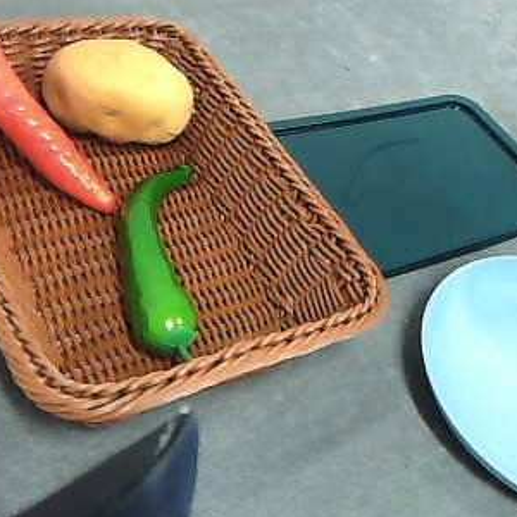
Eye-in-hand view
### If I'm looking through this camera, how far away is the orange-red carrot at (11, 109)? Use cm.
From where the picture was taken, the orange-red carrot at (11, 109) is about 45.2 cm away.

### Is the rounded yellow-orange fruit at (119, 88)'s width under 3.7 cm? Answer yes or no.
no

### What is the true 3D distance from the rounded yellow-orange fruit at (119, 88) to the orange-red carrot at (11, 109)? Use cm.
The orange-red carrot at (11, 109) lies at a distance from the rounded yellow-orange fruit at (119, 88) of about 6.4 cm.

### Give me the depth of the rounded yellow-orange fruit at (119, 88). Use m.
The depth of the rounded yellow-orange fruit at (119, 88) is 0.485 m.

